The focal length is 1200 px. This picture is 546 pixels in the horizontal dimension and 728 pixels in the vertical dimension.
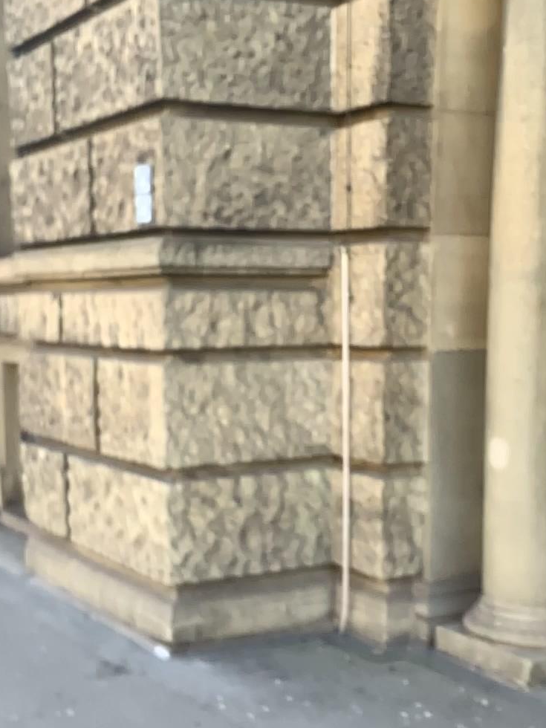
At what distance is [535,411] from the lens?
15.5 ft

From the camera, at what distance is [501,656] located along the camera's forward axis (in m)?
4.64

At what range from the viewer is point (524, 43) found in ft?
15.4

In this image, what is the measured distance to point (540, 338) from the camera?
4.71 m
